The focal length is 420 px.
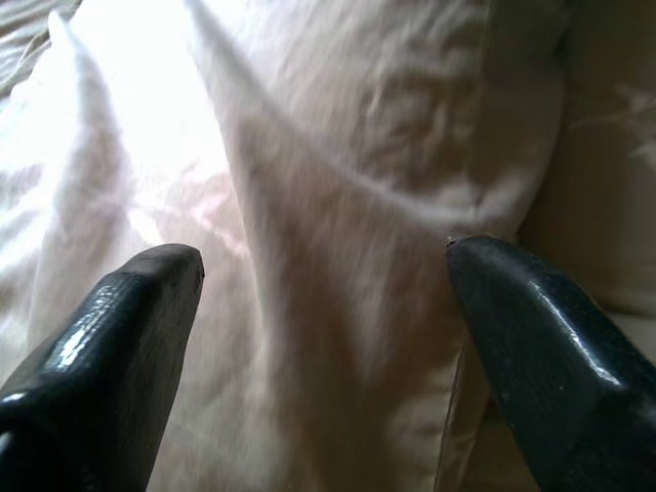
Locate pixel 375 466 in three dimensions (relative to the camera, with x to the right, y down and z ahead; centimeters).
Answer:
(1.2, 5.7, 10.2)

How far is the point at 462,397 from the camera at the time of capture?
0.106 meters

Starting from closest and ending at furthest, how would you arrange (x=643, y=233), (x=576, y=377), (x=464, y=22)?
(x=576, y=377) < (x=464, y=22) < (x=643, y=233)

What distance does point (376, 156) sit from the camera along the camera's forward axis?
119 millimetres

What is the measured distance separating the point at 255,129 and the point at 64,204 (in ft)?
0.274

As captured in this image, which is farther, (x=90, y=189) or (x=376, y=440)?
(x=90, y=189)

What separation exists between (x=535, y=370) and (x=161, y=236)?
11.1 cm

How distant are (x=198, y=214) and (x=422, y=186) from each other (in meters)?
0.069

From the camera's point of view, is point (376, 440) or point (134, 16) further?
point (134, 16)

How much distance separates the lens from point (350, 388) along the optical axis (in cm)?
10.2

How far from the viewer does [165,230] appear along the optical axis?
0.132m

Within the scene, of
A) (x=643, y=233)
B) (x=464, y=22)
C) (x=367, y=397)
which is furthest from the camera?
(x=643, y=233)

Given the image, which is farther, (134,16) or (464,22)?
(134,16)

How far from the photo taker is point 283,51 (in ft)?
0.448

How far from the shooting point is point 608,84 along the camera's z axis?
215mm

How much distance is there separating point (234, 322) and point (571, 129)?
0.198 meters

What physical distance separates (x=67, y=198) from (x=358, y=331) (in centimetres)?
12.3

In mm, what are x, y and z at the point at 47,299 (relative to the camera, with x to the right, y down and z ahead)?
(-92, 19, 134)

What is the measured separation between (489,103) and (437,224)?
5.6 centimetres

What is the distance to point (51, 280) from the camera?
13.7 centimetres

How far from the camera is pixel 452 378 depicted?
10.4cm

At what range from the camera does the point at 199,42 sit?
0.159m

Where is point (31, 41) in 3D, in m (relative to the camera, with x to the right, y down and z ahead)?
(-0.334, -0.226, 0.458)
